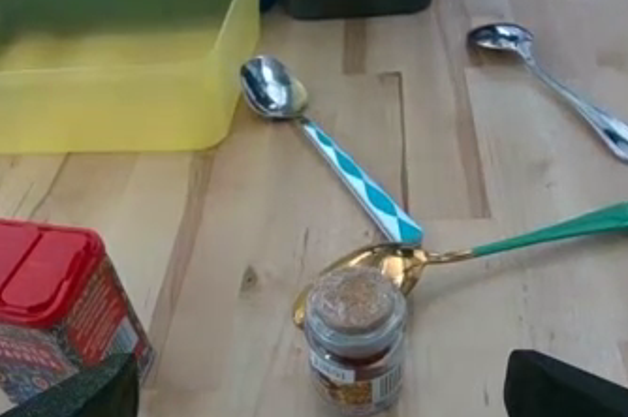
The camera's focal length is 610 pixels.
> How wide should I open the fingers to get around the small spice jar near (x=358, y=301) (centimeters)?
3.7
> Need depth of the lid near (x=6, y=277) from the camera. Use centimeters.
22.9
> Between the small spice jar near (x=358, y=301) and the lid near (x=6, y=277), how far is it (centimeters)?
13.3
